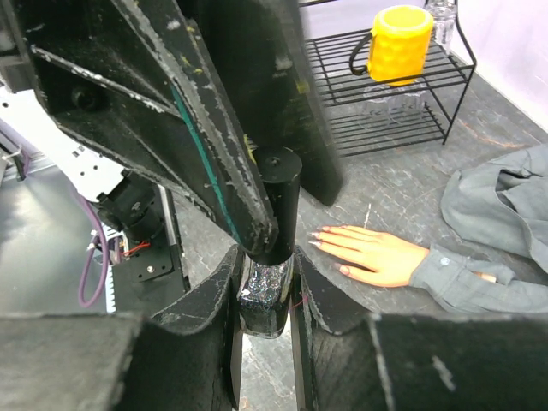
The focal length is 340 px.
How much distance separates the camera from the surface at (260, 264)? Reply in plain English. -> The surface at (260, 264) sits about 103 mm away.
How much distance separates the camera from the surface at (336, 28)? Reply in plain English. -> The surface at (336, 28) sits about 755 mm away.
How much distance separates the camera from the surface at (369, 153)? Reply in plain English. -> The surface at (369, 153) sits about 642 mm away.
